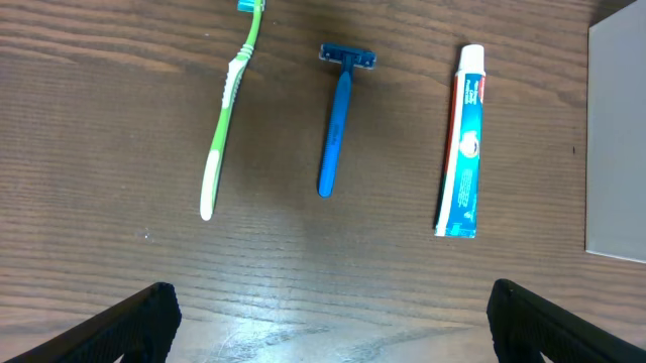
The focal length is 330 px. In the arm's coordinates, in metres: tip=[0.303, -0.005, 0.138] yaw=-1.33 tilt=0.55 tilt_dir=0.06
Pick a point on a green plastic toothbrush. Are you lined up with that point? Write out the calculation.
Green plastic toothbrush: at (238, 67)
Where the gripper would land: (302, 244)
Offset right in the image ≈ -0.049 m
Offset up in the image ≈ 0.127 m
Image right, in the arm's axes = (cos(yaw), sin(yaw)) = (cos(-1.33), sin(-1.33)) = (0.238, -0.971)
Image up, in the arm's axes = (-sin(yaw), cos(yaw)) = (0.971, 0.238)
Move = offset right × image right + offset up × image up = -0.049 × (0.238, -0.971) + 0.127 × (0.971, 0.238) = (0.112, 0.078) m
Goal = tip + move = (0.303, -0.005) + (0.112, 0.078) = (0.415, 0.073) m
Distance to move = √(0.112² + 0.078²) = 0.136 m
Lined up (within 0.02 m)? 0.136 ≥ 0.02, so no
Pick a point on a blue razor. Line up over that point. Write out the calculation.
Blue razor: at (353, 56)
Where the gripper would land: (302, 244)
Offset right in the image ≈ 0.035 m
Offset up in the image ≈ 0.139 m
Image right, in the arm's axes = (cos(yaw), sin(yaw)) = (cos(-1.33), sin(-1.33)) = (0.238, -0.971)
Image up, in the arm's axes = (-sin(yaw), cos(yaw)) = (0.971, 0.238)
Move = offset right × image right + offset up × image up = 0.035 × (0.238, -0.971) + 0.139 × (0.971, 0.238) = (0.143, -0.001) m
Goal = tip + move = (0.303, -0.005) + (0.143, -0.001) = (0.446, -0.006) m
Distance to move = √(0.143² + (-0.001)²) = 0.143 m
Already lined up (within 0.02 m)? 0.143 ≥ 0.02, so no
